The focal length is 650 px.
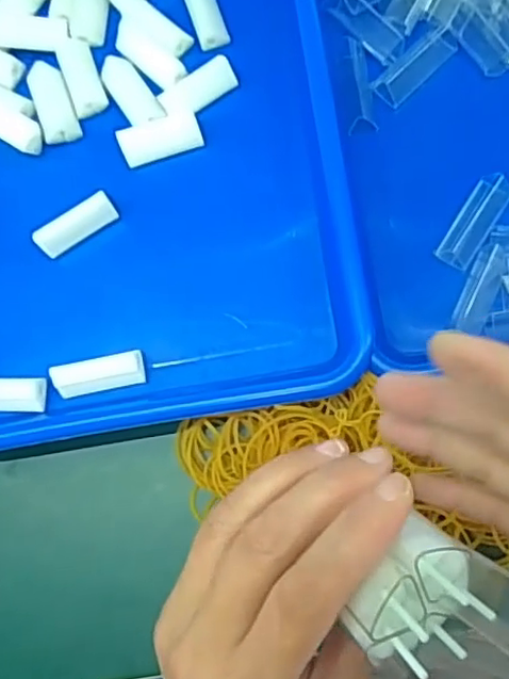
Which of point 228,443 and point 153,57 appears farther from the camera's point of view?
point 153,57

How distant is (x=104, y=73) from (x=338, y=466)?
0.31m

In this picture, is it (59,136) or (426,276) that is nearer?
(426,276)

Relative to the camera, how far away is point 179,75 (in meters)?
0.40

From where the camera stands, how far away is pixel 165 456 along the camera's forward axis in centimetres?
36.1

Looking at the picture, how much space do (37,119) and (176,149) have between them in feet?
0.28

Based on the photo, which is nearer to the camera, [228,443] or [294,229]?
[228,443]

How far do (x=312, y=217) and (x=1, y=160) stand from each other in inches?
7.44

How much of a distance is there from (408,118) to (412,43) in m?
0.04

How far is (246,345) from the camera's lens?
0.36m

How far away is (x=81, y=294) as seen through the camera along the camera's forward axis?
38.2 cm

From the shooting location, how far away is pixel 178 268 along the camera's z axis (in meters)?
0.38

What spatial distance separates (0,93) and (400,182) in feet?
0.79

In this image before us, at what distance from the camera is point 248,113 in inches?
15.46

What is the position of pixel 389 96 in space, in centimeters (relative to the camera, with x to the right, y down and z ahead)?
(8.2, -14.4, 38.5)

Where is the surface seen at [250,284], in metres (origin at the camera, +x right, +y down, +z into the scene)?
(0.000, -0.031, 0.371)

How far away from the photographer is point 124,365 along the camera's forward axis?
352 millimetres

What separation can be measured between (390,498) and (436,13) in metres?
0.31

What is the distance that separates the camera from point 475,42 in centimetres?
37.6

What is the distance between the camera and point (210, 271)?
0.38 meters

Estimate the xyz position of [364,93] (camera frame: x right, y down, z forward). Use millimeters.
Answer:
(67, -145, 384)
